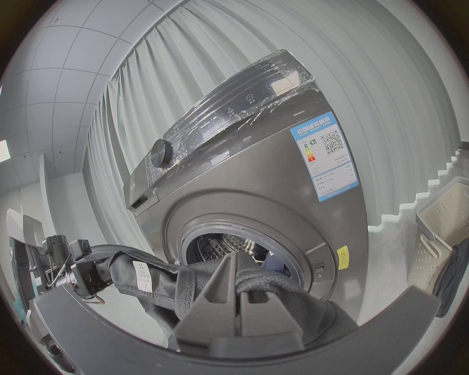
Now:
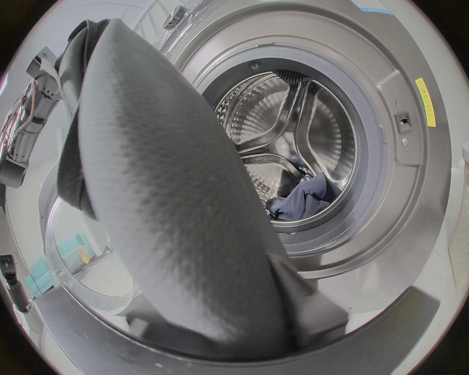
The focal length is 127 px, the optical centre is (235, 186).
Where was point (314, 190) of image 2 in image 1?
[275, 268]
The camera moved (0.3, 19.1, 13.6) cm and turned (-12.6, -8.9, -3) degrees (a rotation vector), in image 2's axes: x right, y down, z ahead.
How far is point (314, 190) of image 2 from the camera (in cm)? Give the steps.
Same point in image 1: (275, 268)
Lens distortion: too large to triangulate
Estimated depth ≈ 26.5 cm
